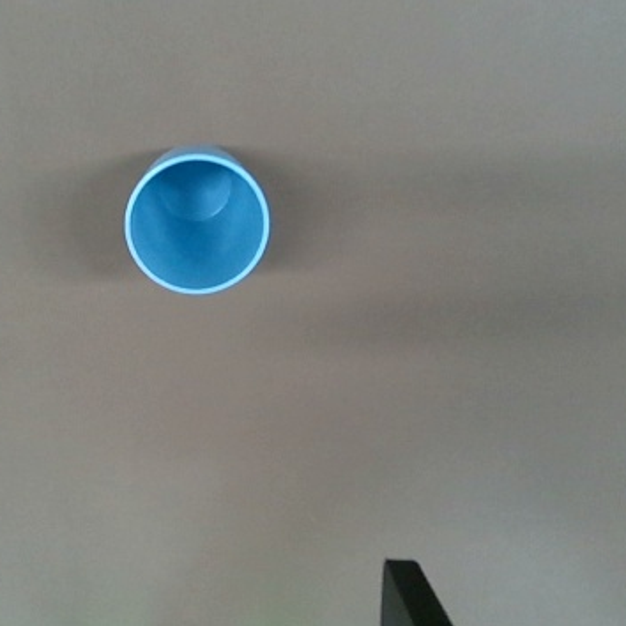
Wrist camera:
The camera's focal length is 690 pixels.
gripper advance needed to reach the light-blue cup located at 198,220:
33 cm.
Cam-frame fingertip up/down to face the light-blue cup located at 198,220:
Up.
